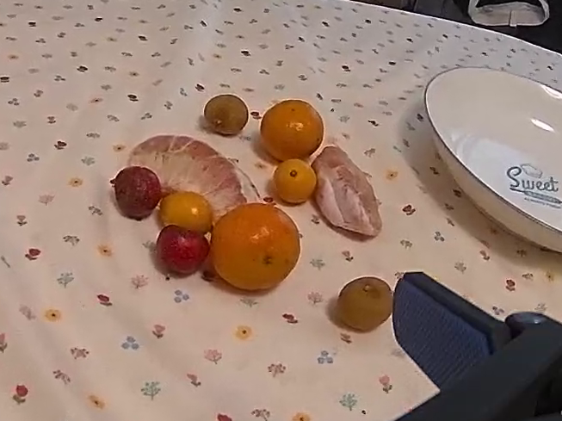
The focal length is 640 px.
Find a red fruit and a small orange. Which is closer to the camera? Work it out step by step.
Red fruit: at (180, 248), depth: about 30.4 cm
Small orange: at (289, 127), depth: about 39.0 cm
Compare the depths: 30.4 < 39.0
Closer to the camera: red fruit
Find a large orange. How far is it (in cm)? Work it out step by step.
Position in the image: (256, 244)
Opposite edges: (255, 202), (255, 291)
Apparent span = 291 - 202 = 89 px
Physical span: about 4.3 cm
Distance from the camera = focal length * physical span / apparent span = 640 * 4.3 / 89 = 30.9 cm
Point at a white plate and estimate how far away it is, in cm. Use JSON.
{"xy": [543, 166], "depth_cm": 44.1}
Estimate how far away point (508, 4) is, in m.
1.228
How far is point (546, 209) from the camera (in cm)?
39.7
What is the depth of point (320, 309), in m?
0.308
